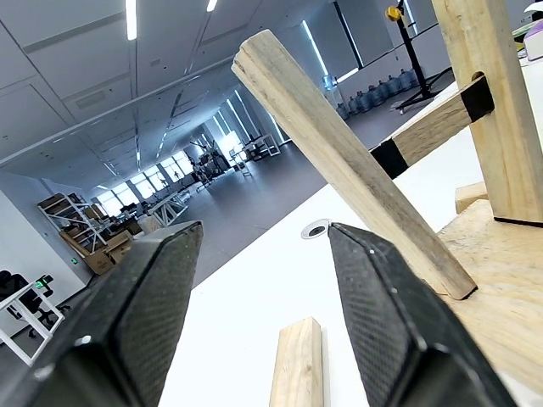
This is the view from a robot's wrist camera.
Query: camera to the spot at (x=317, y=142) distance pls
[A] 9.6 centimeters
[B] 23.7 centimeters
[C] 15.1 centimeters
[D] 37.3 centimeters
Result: C
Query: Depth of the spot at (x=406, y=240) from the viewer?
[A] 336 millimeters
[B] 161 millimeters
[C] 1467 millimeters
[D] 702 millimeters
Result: B
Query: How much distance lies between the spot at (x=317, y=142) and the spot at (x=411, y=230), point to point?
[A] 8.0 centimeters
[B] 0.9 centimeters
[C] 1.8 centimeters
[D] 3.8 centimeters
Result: A
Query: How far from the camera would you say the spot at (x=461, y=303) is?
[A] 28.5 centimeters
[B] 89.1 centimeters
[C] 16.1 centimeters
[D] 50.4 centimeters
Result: C
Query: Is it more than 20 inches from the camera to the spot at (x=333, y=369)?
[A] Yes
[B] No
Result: B
